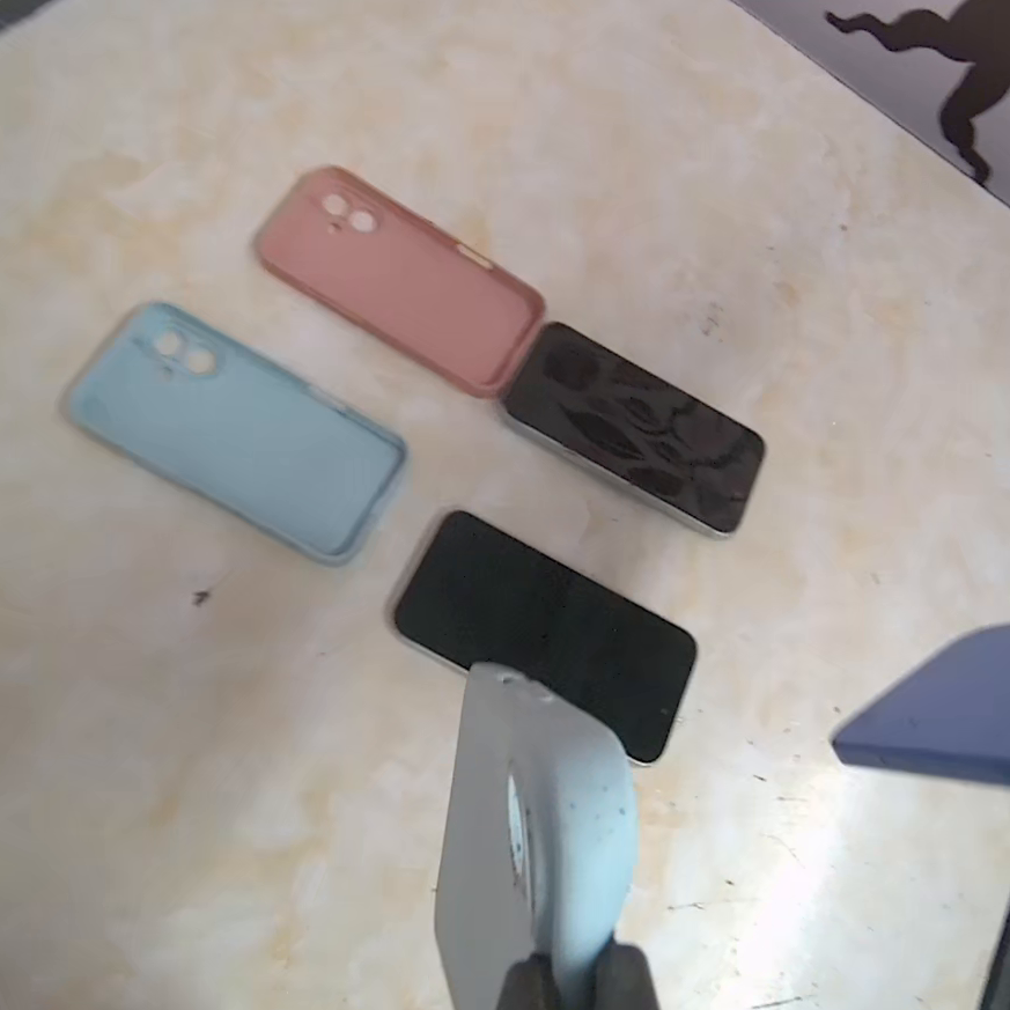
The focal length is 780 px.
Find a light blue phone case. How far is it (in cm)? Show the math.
Position in the image: (175, 397)
Edge pixels: (103, 352), (377, 514)
Apparent size = √((377 − 103)² + (514 − 352)²) = 318 px
True size ≈ 15.3 cm
Distance = focal length × true size ÷ apparent size = 780 × 15.3 ÷ 318 = 37.5 cm
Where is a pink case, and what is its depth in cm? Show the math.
Position in the image: (345, 242)
Edge pixels: (281, 204), (524, 355)
Apparent size = √((524 − 281)² + (355 − 204)²) = 286 px
True size ≈ 15.7 cm
Distance = focal length × true size ÷ apparent size = 780 × 15.7 ÷ 286 = 42.8 cm
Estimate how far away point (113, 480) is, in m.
0.36
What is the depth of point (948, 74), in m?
0.62
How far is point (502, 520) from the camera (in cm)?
40.6
